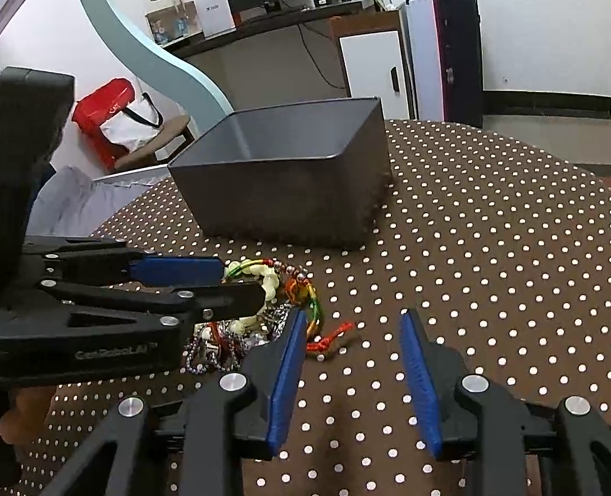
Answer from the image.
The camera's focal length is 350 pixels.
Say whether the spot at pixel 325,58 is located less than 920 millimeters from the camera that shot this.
no
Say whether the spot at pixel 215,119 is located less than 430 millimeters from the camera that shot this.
no
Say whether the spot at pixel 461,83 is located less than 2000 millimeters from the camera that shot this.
yes
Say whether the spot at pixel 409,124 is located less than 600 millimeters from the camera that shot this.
yes
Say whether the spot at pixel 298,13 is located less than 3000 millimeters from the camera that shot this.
yes
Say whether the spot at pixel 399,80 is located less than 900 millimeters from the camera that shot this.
no
